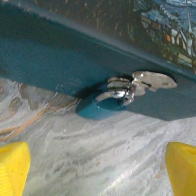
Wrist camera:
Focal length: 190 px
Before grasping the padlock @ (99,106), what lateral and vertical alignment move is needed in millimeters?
right 1 / up 14
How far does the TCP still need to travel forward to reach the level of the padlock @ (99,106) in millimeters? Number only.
21
